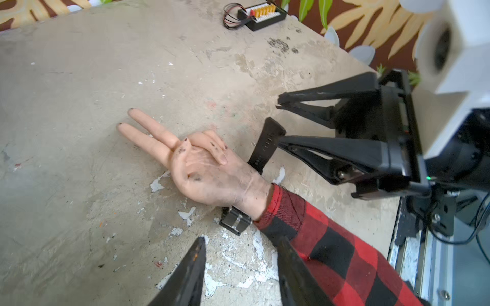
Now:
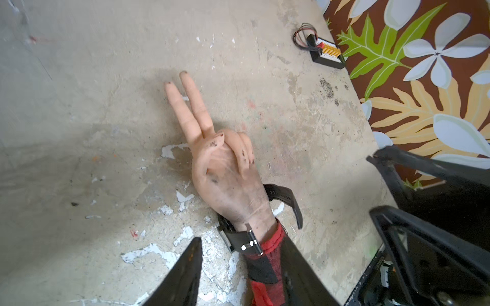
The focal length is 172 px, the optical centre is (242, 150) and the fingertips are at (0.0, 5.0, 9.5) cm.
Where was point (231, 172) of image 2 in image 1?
[211, 166]
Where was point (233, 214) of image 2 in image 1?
[229, 198]
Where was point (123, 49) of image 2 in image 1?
[84, 130]
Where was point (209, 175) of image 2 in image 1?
[190, 177]
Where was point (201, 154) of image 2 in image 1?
[175, 164]
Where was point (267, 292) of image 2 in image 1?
[294, 247]
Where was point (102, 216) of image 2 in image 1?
[126, 263]
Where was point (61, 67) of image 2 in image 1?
[46, 172]
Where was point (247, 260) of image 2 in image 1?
[265, 232]
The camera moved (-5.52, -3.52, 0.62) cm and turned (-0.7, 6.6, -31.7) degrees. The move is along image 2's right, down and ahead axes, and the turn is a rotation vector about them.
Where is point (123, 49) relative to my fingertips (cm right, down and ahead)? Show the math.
Same point in image 1: (84, 130)
Lens distortion: small
Without the rotation = (84, 130) rotated by (0.7, -6.6, 31.7) degrees = (84, 30)
Shift in x = 84 − 123 = -39 px
Pixels from centre = 84 − 242 = -158 px
Depth = (focal length × move right − pixels from centre × move ahead) ÷ shift = (172 × (-5.52) − (-158) × 0.62) ÷ (-39) = (-949.44 − (-97.96)) ÷ (-39) = -851.48 ÷ (-39) = 21.8 cm
Right of the camera ≈ -15.2 cm
Down from the camera ≈ -12.0 cm
From the fingertips = (right, down, depth) − fingertips = (-15.2, -12.0, 21.8) − (0.0, 5.0, 9.5) = (-15.2, -17.0, 12.3) cm
Between the fingers? no
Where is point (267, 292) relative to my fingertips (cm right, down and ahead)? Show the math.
Same point in image 1: (294, 247)
Lens distortion: small
Without the rotation = (294, 247) rotated by (0.7, -6.6, 31.7) degrees = (217, 251)
Shift in x = 217 − 267 = -50 px
Pixels from centre = 217 − 242 = -25 px
Depth = (focal length × move right − pixels from centre × move ahead) ÷ shift = (172 × (-5.52) − (-25) × 0.62) ÷ (-50) = (-949.44 − (-15.5)) ÷ (-50) = -933.94 ÷ (-50) = 18.7 cm
Right of the camera ≈ 2.7 cm
Down from the camera ≈ 14.4 cm
From the fingertips = (right, down, depth) − fingertips = (2.7, 14.4, 18.7) − (0.0, 5.0, 9.5) = (2.7, 9.4, 9.2) cm
Between the fingers? no
